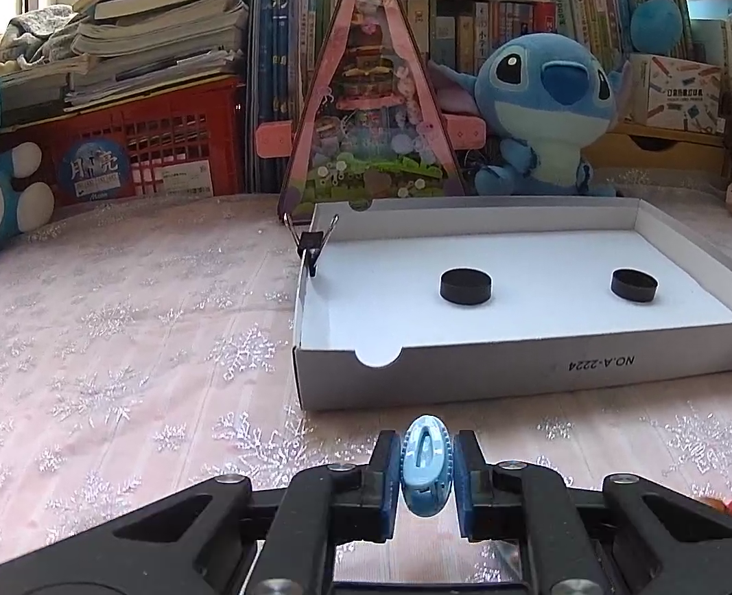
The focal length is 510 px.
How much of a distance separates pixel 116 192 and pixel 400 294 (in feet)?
1.373

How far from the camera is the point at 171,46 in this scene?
1.582 ft

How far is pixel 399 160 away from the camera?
1.580 feet

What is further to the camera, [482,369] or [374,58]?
[374,58]

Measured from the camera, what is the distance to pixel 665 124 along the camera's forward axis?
55.2 cm

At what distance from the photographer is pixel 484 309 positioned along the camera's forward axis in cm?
31.8

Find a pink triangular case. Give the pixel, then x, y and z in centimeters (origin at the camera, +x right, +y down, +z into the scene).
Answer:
(369,101), at (0.0, -18.6, 46.3)

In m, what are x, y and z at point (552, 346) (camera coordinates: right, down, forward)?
(0.086, 0.022, 0.227)

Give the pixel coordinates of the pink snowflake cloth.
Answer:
[91,382]

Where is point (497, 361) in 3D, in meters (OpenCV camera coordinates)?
(0.060, 0.029, 0.228)

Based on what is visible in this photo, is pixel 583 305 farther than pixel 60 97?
No

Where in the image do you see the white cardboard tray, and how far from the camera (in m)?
(544,368), 0.232 m

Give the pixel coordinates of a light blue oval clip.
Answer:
[425,468]

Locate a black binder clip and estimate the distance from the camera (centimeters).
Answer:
(314,245), 34.0 centimeters

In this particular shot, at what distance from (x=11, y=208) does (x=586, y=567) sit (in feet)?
2.059

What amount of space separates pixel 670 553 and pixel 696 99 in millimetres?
683

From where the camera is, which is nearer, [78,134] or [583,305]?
[583,305]

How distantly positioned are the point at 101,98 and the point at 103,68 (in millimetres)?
35

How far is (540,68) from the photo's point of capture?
0.432 m

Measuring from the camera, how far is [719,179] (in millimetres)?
555

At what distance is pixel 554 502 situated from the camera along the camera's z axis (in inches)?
3.21

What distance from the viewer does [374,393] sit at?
23.4 centimetres
